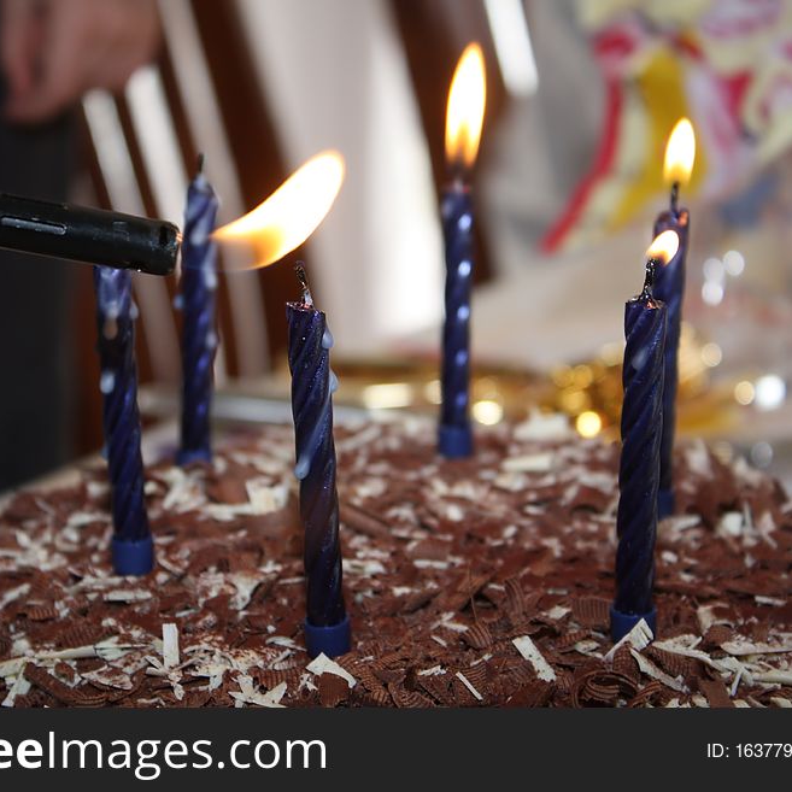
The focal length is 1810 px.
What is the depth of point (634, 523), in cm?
31.4
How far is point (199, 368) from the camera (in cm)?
38.3
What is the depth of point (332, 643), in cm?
32.1
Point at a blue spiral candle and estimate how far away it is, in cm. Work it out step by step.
Pixel: (639, 449)
Endpoints: (621, 637), (657, 239)
Apparent span = √((657 − 621)² + (637 − 239)²) = 400 px
Actual span ≈ 6.8 cm
Distance = focal length × actual span / apparent span = 1810 × 6.8 / 400 = 30.8 cm
